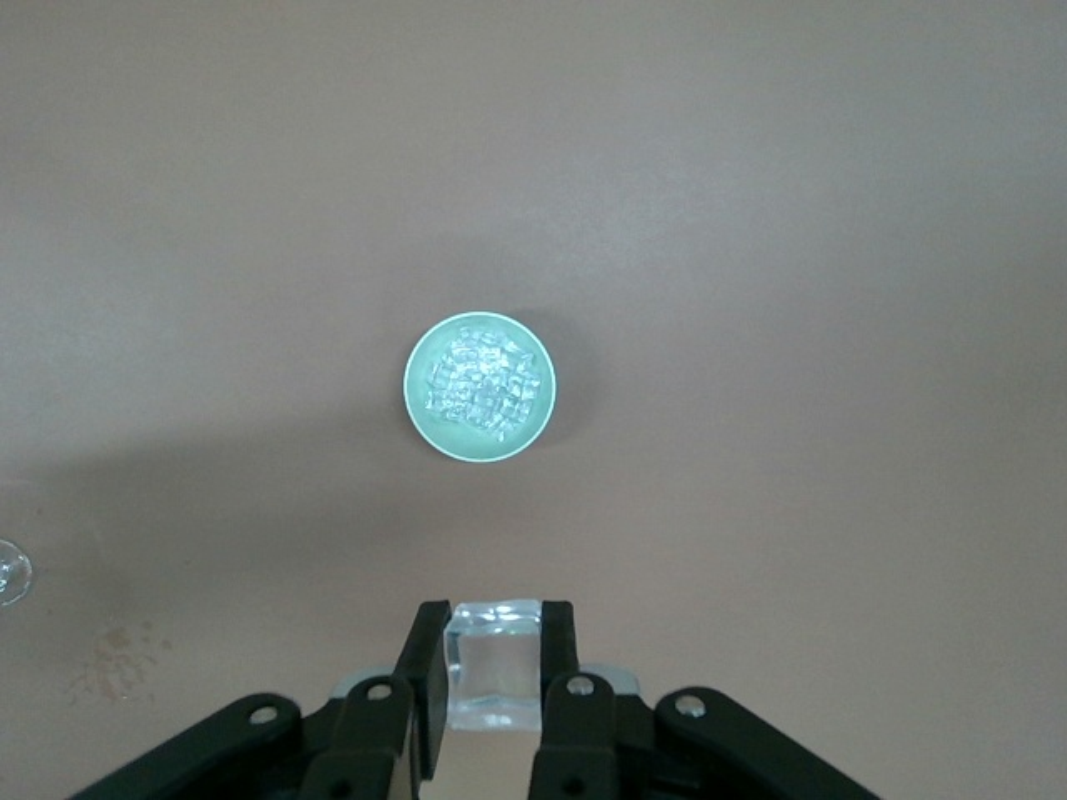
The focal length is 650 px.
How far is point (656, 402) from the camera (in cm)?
62.7
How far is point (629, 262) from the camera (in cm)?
60.6
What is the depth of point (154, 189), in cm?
59.0
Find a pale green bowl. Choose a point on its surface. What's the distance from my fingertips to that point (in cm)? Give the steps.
Where the fingertips would meet: pixel (494, 637), depth ≈ 16.4 cm
Pale green bowl: pixel (480, 385), depth ≈ 59.5 cm
Forward = object depth - fingertip depth = 59.5 - 16.4 = 43.1 cm
Right of the fingertips ≈ -4.1 cm
Down from the fingertips ≈ -7.5 cm
Distance = √(forward² + right² + down²) = √(43.1² + (-4.1)² + (-7.5)²) = 43.9 cm
